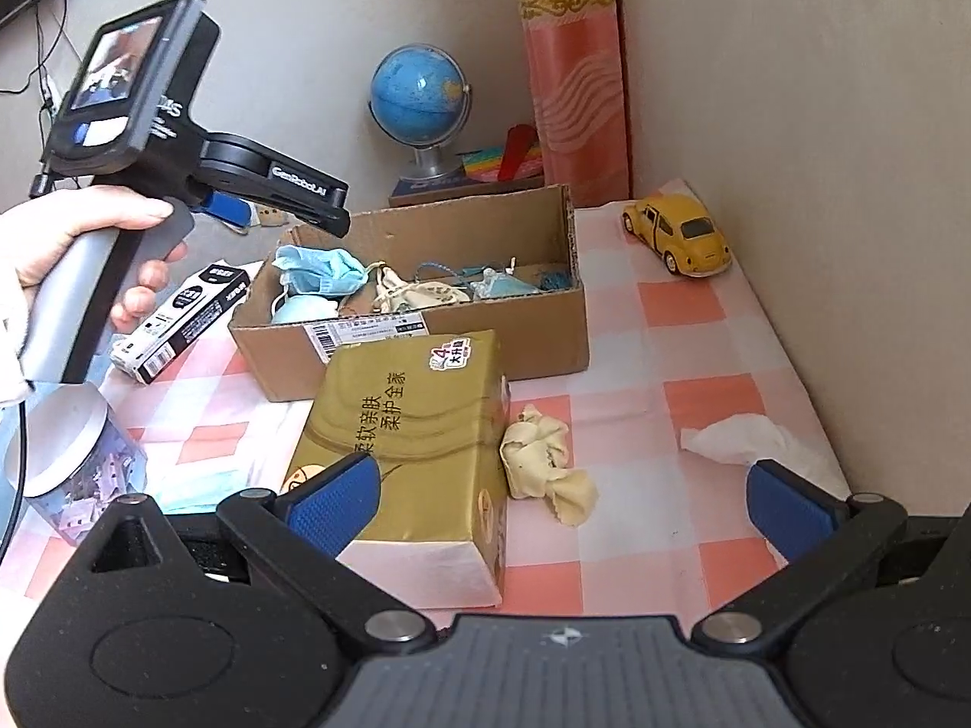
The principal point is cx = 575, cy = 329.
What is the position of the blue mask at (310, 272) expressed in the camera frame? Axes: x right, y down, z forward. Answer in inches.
(-7.0, -1.6, 14.5)
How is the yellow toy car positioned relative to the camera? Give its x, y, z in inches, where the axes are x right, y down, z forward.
(3.3, -3.0, 16.6)
